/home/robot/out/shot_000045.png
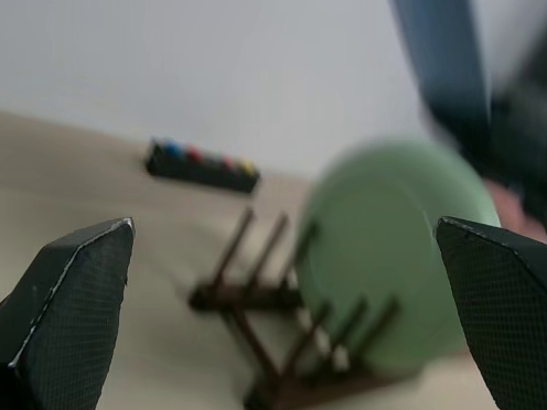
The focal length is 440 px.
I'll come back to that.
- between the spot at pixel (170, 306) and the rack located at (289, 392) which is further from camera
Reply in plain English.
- That would be the spot at pixel (170, 306).
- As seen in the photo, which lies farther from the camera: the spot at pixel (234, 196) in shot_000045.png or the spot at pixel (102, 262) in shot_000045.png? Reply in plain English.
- The spot at pixel (234, 196) in shot_000045.png is farther.
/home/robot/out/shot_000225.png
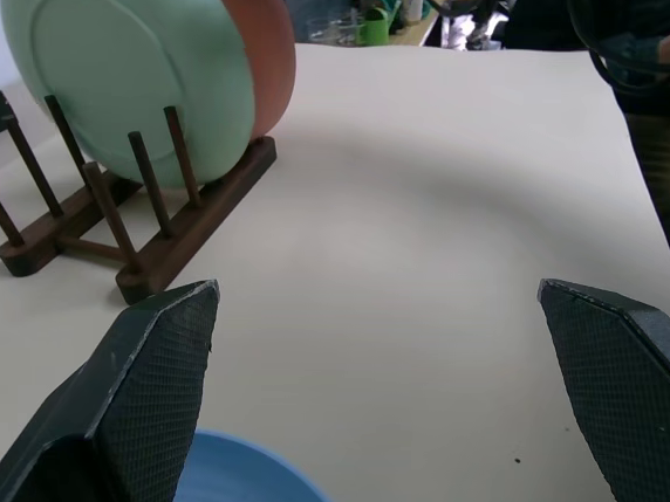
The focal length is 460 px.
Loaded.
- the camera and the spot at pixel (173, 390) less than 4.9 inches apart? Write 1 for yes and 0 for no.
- 1
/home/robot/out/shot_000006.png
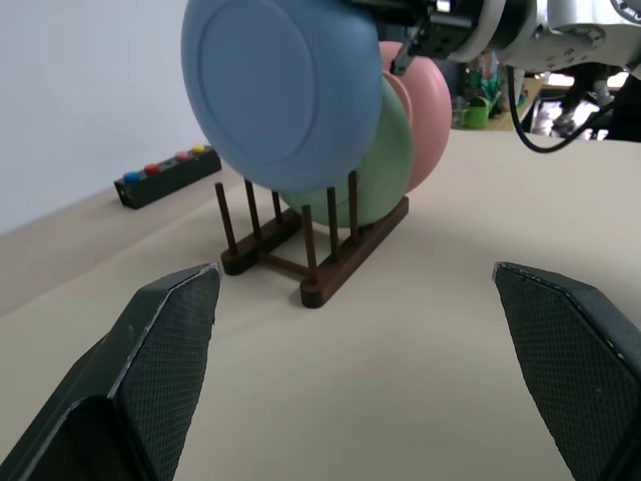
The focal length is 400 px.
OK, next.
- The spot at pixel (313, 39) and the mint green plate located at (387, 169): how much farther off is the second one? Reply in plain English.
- Depth difference is 5 inches.
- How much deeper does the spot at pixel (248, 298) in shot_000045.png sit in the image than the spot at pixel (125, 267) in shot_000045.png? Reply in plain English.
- I'd say 12 inches.
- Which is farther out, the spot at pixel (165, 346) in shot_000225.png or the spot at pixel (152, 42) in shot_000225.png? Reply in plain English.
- The spot at pixel (152, 42) in shot_000225.png is further.
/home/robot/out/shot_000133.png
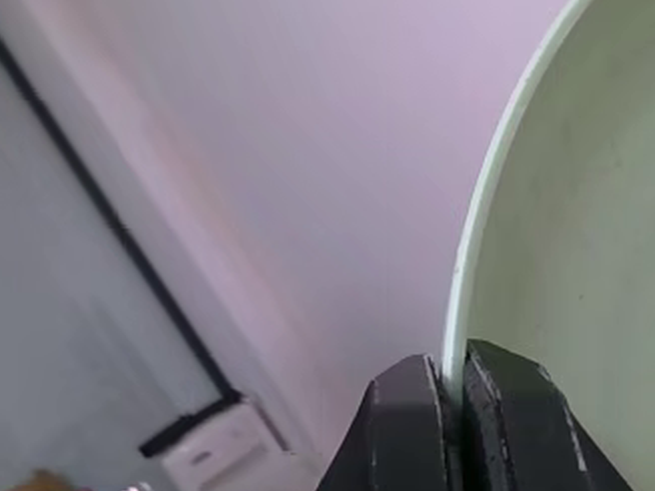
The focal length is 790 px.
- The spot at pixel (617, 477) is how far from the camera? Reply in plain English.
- It's 3 inches away.
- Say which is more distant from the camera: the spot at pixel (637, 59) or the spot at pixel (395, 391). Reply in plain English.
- The spot at pixel (637, 59), I'd say.
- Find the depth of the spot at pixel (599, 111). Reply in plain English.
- About 5 inches from the camera.
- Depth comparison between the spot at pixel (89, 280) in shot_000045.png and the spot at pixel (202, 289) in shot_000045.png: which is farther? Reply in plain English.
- Farther: the spot at pixel (202, 289) in shot_000045.png
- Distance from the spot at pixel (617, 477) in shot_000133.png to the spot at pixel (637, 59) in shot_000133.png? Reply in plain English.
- Looks like 3 inches.
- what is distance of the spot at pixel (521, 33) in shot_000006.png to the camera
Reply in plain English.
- 11 inches.
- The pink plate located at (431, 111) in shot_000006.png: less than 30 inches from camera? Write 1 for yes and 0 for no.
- 1
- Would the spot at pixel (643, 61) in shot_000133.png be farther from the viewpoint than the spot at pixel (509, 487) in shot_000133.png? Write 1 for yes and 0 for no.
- 1
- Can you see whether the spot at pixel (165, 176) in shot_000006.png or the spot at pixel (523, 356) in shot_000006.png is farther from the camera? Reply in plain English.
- The spot at pixel (165, 176) in shot_000006.png.
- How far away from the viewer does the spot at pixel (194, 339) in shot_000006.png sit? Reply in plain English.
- 3 inches, roughly.
